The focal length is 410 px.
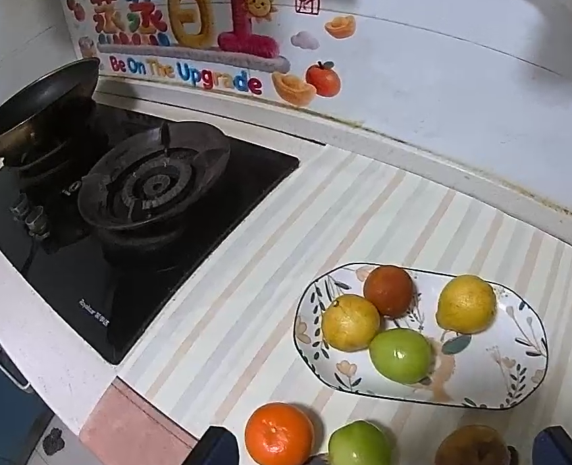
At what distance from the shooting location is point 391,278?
1.310 feet

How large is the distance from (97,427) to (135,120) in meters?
0.623

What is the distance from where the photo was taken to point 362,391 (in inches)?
14.00

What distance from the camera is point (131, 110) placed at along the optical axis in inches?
33.25

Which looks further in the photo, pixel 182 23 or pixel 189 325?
pixel 182 23

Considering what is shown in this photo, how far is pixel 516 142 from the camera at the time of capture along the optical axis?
46.2 centimetres

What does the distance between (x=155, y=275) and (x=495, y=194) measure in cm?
48.0

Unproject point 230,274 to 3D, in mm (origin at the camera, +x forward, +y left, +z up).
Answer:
(503, 70, -50)

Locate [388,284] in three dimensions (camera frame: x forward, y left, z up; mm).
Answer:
(397, -103, -52)

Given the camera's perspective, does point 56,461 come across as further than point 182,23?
Yes

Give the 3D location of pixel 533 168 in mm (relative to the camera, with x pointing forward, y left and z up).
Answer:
(468, -323, 100)

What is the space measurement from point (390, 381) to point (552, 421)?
0.615 ft

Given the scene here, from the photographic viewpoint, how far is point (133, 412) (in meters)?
0.394

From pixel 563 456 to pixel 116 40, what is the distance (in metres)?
1.030

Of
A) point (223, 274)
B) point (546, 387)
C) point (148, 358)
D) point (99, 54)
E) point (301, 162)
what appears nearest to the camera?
point (546, 387)

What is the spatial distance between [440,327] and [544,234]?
0.247 metres

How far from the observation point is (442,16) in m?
0.417

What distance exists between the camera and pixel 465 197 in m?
0.555

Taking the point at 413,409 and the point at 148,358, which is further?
the point at 148,358

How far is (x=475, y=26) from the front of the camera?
0.399 meters

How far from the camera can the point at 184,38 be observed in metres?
0.701

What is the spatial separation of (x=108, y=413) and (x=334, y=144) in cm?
50.9

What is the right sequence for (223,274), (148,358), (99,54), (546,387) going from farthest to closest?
(99,54), (223,274), (148,358), (546,387)
